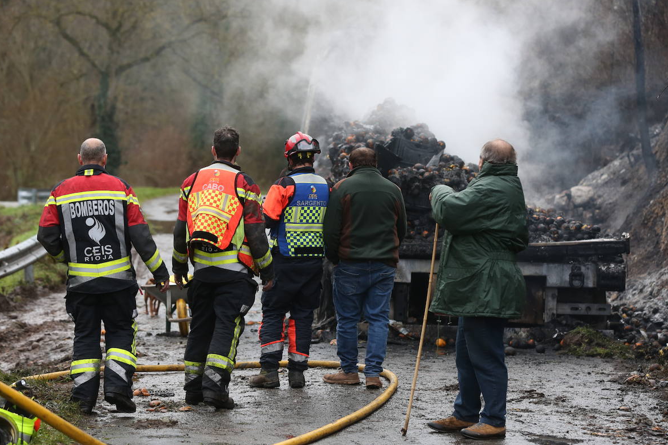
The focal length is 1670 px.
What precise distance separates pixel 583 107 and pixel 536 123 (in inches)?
35.5

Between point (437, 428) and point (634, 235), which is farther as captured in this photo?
point (634, 235)

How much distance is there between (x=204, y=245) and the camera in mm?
11702

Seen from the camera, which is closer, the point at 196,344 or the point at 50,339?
the point at 196,344

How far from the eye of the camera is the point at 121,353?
1117 centimetres

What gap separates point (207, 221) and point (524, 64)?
1954 cm

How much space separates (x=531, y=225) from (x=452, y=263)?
9.09 metres

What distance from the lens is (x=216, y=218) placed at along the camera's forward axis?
11.7 m

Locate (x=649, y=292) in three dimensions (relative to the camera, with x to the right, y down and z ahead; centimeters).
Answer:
(395, 89, 2100)

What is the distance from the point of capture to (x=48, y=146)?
221 feet

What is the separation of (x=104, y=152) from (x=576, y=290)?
793cm

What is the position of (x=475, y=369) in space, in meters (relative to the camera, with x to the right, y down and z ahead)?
(0.89, 0.92, 10.47)

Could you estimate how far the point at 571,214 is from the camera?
28.0 meters

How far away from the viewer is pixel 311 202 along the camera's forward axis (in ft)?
44.7

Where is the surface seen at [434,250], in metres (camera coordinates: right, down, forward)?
(0.69, 0.19, 11.52)

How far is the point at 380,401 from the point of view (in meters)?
11.8

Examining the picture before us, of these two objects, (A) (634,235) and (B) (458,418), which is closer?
(B) (458,418)

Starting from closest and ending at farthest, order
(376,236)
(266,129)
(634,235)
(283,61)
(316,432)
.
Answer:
(316,432) < (376,236) < (634,235) < (283,61) < (266,129)

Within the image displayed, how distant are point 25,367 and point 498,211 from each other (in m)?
6.59

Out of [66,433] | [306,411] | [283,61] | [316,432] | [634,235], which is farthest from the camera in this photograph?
[283,61]

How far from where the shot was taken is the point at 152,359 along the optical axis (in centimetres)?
1619

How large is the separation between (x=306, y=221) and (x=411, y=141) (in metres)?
8.26

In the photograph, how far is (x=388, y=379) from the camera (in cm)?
1394
